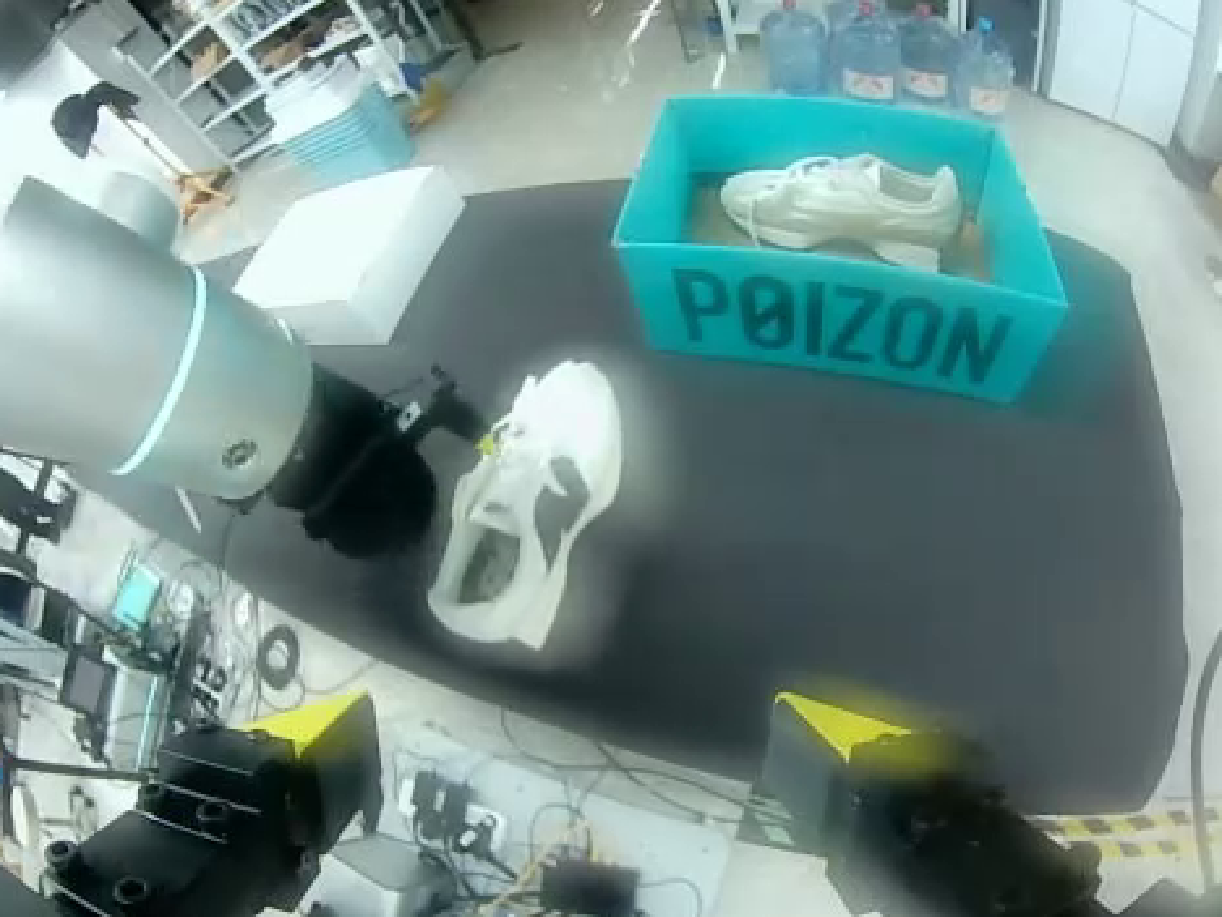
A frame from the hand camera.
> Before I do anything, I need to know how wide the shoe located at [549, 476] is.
Just about 4.5 in.
